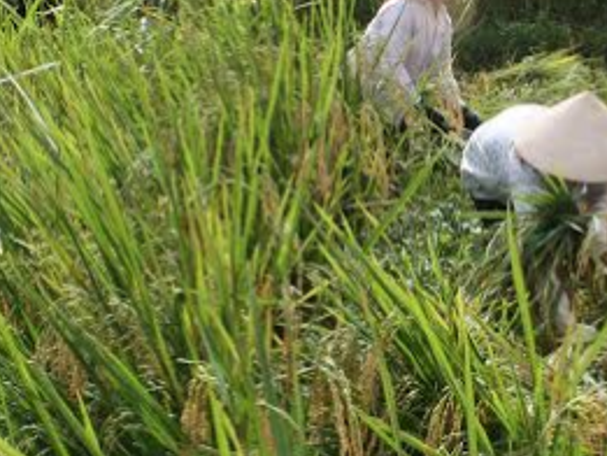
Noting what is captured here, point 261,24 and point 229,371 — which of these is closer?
point 229,371

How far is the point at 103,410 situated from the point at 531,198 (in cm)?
134

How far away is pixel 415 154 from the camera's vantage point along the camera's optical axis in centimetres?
268

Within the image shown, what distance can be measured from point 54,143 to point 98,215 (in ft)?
0.63

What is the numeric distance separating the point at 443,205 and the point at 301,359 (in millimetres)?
982

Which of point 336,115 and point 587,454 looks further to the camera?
point 336,115

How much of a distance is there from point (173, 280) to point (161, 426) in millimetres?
259

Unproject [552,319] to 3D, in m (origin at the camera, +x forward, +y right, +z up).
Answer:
(2.41, 0.57, -0.21)

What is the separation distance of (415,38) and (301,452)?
2.53m

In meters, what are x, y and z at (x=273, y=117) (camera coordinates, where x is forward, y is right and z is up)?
(2.37, -0.06, 0.24)

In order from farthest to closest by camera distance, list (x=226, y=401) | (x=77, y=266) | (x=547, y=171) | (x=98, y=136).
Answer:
(x=547, y=171) → (x=98, y=136) → (x=77, y=266) → (x=226, y=401)

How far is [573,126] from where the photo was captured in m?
2.62

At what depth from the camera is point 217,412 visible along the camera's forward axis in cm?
107

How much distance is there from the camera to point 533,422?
4.53 feet

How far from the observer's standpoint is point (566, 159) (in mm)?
2574

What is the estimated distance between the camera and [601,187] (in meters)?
2.80

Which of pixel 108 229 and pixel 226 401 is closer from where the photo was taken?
pixel 226 401

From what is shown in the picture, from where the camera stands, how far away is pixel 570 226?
2549 mm

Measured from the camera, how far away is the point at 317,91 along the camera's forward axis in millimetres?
2463

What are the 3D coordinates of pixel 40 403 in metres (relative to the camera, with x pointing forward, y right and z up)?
(1.37, -0.31, -0.21)

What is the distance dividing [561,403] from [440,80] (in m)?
2.05

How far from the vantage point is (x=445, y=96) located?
3418 millimetres

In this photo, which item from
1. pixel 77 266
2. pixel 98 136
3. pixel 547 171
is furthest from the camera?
pixel 547 171
